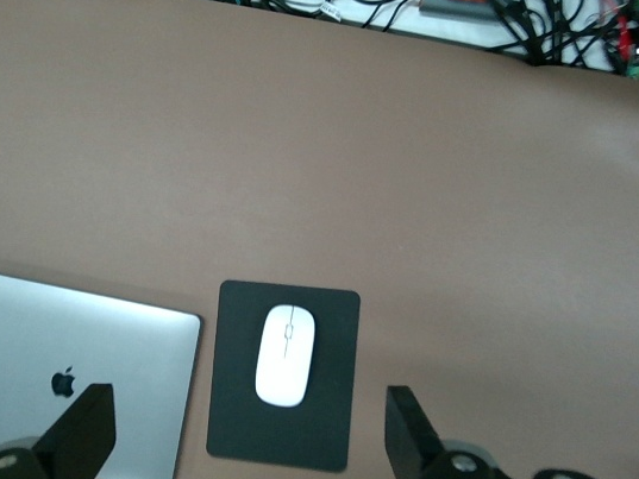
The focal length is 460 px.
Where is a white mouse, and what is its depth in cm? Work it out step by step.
Position in the image: (287, 346)
Edges: (277, 405), (293, 306)
Size in pixels = √((293 - 277)² + (405 - 306)²) = 100 px
Actual size ≈ 11.5 cm
Depth = focal length × actual size / size in pixels = 460 × 11.5 / 100 = 52.9 cm
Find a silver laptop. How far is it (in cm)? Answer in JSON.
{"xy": [32, 342], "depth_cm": 55.6}
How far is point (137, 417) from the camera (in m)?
0.54
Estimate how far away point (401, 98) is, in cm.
54.5
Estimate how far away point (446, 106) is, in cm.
54.0
